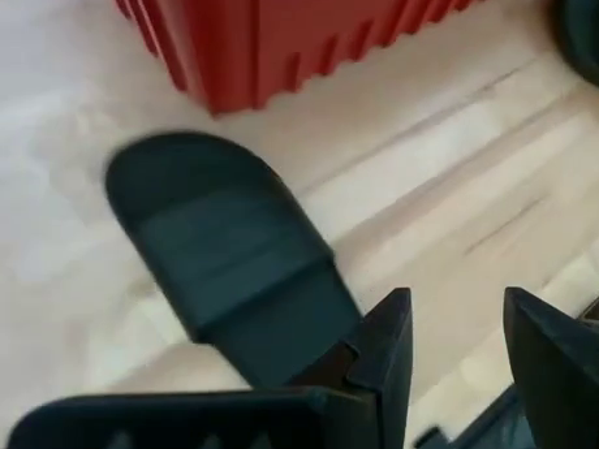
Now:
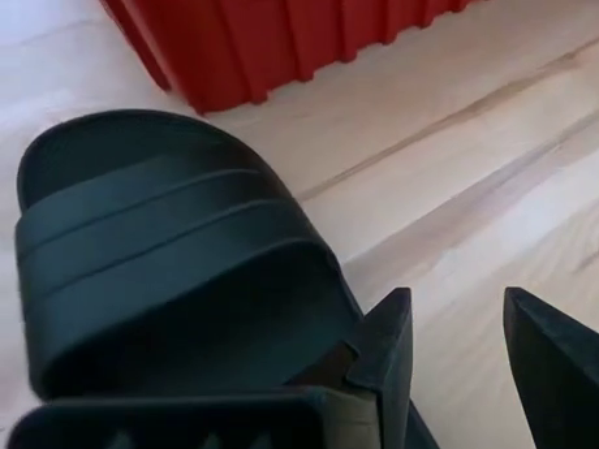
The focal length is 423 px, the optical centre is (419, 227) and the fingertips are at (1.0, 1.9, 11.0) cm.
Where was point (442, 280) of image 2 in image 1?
[384, 260]
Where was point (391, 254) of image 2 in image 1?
[352, 242]
